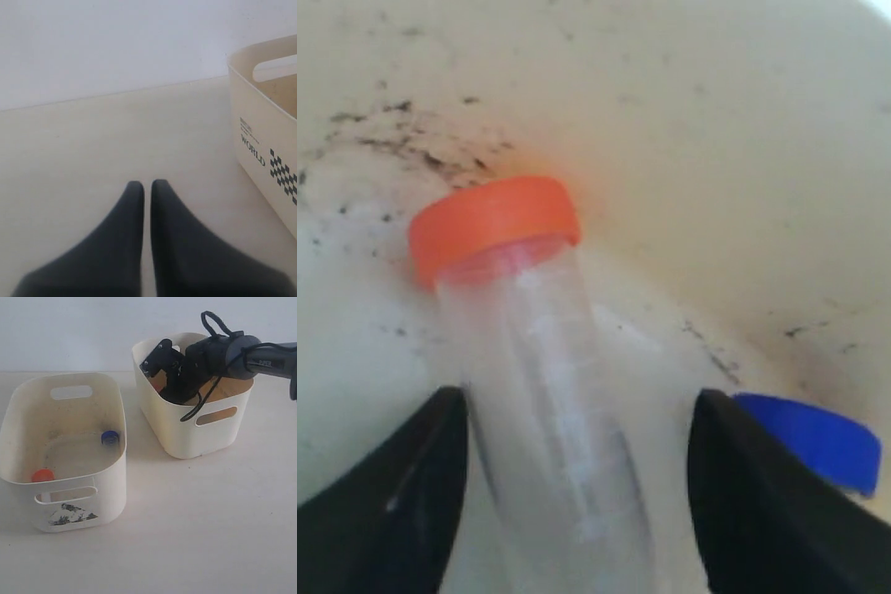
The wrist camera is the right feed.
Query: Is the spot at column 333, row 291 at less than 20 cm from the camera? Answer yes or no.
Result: Yes
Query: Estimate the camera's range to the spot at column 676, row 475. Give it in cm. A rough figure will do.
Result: 14
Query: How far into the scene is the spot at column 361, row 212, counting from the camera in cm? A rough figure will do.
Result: 12
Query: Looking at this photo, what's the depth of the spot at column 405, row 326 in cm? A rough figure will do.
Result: 12
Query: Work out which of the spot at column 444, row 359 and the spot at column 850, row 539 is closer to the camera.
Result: spot at column 850, row 539
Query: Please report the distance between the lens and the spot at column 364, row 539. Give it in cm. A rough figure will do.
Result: 7
